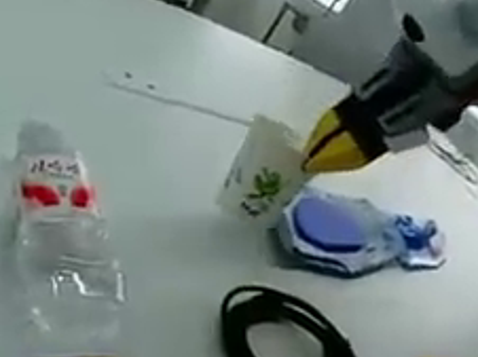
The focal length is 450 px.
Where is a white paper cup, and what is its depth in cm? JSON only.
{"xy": [256, 172], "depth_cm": 35.5}
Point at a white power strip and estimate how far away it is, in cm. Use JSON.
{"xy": [172, 100], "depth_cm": 58.6}
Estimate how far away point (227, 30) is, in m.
1.210
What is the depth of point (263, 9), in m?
3.518
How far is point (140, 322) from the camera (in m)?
0.264
